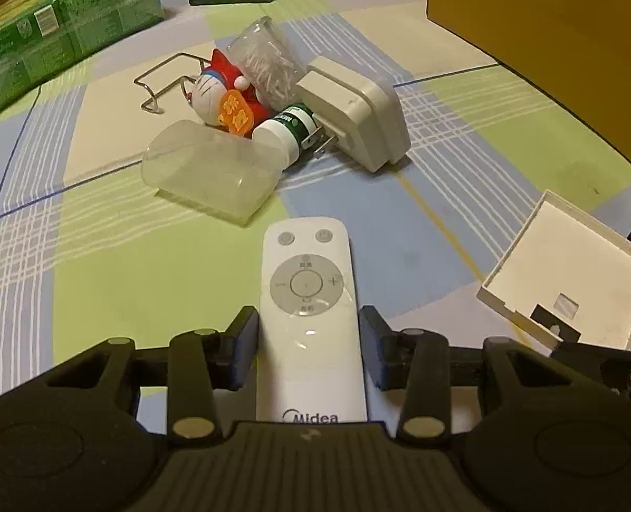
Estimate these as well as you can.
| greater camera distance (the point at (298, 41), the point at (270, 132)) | the point at (298, 41) |
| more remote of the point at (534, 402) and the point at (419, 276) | the point at (419, 276) |
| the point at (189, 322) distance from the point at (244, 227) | 63 millimeters |
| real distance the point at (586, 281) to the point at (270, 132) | 200 millimeters |
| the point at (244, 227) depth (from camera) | 214 millimeters |
